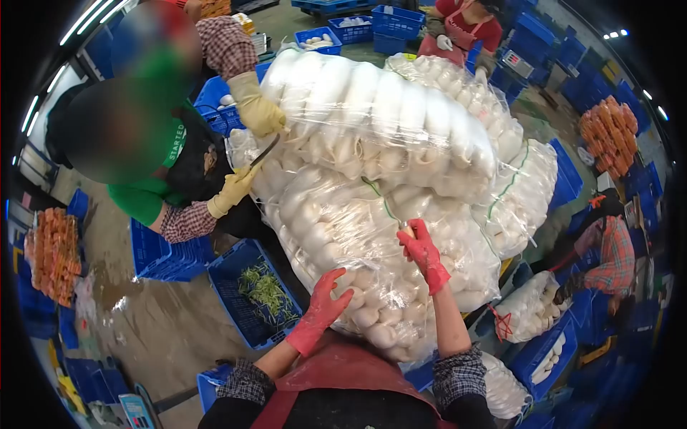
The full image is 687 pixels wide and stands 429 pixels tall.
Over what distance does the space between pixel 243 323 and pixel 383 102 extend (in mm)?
1321

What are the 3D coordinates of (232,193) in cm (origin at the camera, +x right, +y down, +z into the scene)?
(-28.7, -6.3, 50.6)

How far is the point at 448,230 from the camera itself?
610 millimetres

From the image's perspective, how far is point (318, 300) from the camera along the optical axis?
42.9 centimetres

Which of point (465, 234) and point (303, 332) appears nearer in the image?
point (303, 332)

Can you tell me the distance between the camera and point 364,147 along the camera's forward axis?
1.917 feet

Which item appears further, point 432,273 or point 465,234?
point 465,234

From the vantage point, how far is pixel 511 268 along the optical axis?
49.00 inches

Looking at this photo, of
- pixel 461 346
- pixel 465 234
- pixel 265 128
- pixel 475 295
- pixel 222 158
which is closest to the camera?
pixel 461 346

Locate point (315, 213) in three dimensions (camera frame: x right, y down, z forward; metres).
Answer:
(-0.085, -0.014, 0.626)

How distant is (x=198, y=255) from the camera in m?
1.21

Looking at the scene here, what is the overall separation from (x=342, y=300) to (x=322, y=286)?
0.05m

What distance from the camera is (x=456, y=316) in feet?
1.25

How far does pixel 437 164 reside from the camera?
512 millimetres

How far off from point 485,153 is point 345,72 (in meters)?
0.42

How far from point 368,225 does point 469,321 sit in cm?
131.1

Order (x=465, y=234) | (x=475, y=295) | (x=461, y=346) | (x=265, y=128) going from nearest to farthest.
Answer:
(x=461, y=346), (x=265, y=128), (x=475, y=295), (x=465, y=234)

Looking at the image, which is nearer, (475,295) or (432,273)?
(432,273)

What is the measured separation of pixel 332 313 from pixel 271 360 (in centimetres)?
17.1

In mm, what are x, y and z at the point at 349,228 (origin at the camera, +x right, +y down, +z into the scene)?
(13, 27, 597)

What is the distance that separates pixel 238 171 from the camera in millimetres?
522

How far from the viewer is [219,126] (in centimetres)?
106.3

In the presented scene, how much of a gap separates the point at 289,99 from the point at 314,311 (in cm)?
49.2
